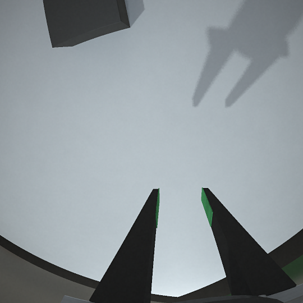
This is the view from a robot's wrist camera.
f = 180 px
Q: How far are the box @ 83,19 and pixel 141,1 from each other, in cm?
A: They're about 8.0 cm apart.
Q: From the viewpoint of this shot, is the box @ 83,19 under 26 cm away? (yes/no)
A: Yes.
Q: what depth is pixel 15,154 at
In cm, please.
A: Close to 29.9 cm.
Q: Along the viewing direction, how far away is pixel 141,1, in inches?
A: About 6.8 in from the camera.
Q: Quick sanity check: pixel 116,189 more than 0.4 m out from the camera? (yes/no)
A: No.
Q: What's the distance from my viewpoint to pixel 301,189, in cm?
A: 31.9 cm or so.
